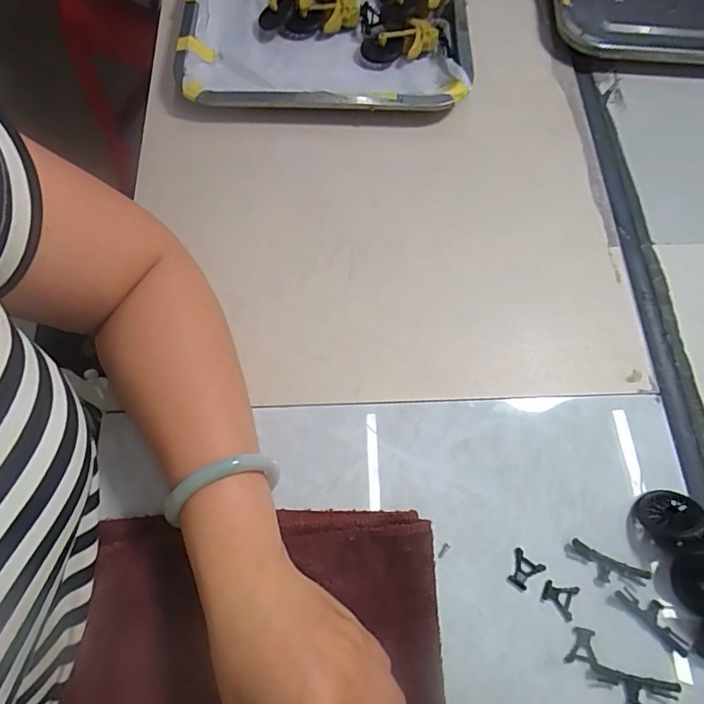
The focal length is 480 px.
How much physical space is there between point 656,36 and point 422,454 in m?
0.475

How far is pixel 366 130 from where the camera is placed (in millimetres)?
440

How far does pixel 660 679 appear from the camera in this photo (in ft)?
0.944

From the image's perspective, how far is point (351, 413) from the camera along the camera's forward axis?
345 mm

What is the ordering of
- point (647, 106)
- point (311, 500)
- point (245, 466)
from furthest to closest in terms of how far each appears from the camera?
1. point (647, 106)
2. point (311, 500)
3. point (245, 466)

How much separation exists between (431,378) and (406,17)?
0.350m

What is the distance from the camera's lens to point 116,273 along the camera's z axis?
10.65 inches

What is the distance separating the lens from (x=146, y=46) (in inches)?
35.13

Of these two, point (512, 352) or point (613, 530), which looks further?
point (512, 352)

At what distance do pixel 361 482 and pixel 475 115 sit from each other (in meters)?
0.329

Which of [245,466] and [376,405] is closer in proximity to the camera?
[245,466]

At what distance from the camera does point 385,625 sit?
28.7 centimetres

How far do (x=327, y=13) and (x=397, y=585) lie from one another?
50.5 centimetres

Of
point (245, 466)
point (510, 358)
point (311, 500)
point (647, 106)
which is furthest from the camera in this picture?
point (647, 106)

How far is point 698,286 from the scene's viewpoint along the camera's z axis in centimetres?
38.8

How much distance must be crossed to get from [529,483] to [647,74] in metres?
0.423

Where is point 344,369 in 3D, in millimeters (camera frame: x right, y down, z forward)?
(-6, 13, 360)

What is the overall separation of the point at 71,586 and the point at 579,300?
1.324 feet

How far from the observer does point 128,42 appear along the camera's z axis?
923 mm

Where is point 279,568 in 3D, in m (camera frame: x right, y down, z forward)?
(-0.040, 0.118, 0.263)

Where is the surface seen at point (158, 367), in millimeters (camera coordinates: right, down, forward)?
(-111, 9, 278)

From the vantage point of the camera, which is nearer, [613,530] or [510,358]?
[613,530]

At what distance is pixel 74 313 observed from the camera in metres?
0.281
